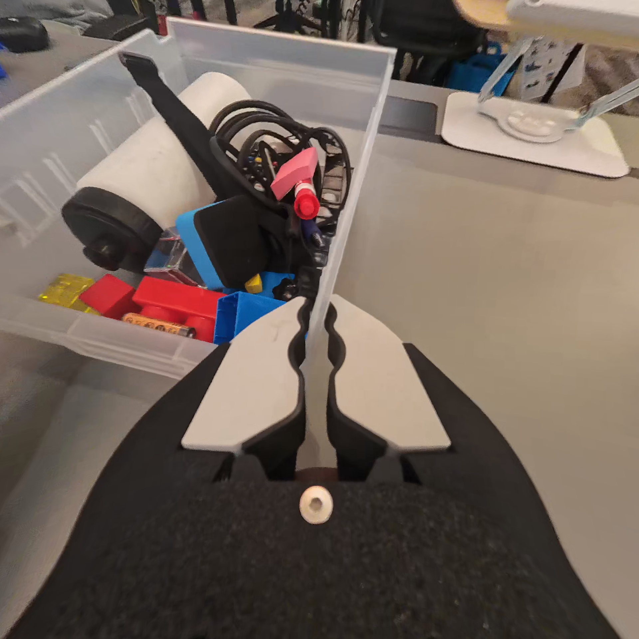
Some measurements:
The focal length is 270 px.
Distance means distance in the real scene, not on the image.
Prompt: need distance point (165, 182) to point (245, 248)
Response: Roughly 8.2 centimetres.

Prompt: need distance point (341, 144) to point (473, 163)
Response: Roughly 21.3 centimetres.

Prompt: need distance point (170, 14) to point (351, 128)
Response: Roughly 291.3 centimetres.

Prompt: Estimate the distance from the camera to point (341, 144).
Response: Roughly 21.9 centimetres.

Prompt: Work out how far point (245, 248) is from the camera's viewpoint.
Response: Roughly 17.5 centimetres.

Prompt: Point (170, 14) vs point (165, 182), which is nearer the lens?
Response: Point (165, 182).

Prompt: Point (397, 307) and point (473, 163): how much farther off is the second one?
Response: Roughly 11.1 centimetres.

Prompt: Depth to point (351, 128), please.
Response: Roughly 28.8 centimetres.

